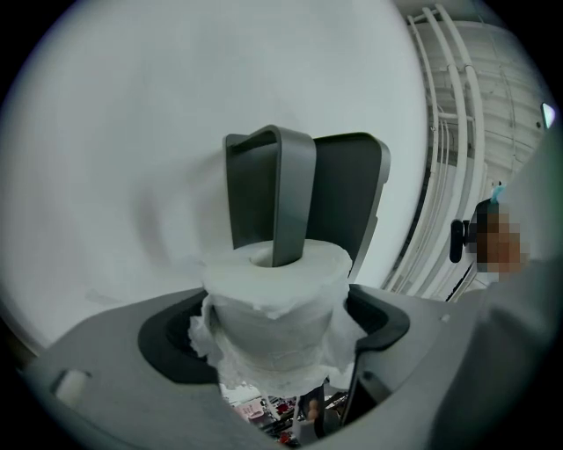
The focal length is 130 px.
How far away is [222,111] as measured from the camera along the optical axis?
9.9cm

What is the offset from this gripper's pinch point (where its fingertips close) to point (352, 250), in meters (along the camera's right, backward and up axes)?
(0.058, -0.004, 0.029)

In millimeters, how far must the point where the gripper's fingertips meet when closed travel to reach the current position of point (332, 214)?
77

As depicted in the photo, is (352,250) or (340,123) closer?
(352,250)

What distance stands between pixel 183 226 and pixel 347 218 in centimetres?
16.2

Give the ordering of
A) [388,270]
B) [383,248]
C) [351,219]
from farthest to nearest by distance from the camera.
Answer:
[388,270]
[383,248]
[351,219]

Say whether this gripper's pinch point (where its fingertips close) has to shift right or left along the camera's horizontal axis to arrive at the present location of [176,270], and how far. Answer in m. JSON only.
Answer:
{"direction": "left", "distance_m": 0.132}

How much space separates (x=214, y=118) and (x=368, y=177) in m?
0.147

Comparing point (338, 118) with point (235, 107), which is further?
point (338, 118)

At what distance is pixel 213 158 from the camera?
11.3cm

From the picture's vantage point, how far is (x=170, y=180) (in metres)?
0.099

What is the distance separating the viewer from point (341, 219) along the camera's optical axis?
4.65 inches

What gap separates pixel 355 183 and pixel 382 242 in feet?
1.986

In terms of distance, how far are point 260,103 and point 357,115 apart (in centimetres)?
19.6

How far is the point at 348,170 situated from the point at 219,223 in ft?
0.458

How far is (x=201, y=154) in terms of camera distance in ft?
0.347

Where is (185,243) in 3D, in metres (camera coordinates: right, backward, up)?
(-0.105, -0.126, -0.022)

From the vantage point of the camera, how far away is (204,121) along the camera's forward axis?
95 mm

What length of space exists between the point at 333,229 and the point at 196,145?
15.5 centimetres

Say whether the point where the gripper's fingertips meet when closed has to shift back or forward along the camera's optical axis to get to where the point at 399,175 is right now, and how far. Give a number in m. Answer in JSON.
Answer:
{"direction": "forward", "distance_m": 0.294}

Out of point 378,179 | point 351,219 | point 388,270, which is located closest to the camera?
point 378,179

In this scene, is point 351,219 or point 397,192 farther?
point 397,192

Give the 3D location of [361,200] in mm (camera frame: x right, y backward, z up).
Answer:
(66, -100, 19)

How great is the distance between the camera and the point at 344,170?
106 mm

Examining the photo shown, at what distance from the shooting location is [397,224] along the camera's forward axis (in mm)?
617

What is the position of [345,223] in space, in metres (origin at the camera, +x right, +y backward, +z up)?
(0.059, -0.116, 0.000)

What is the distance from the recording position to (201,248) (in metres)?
0.137
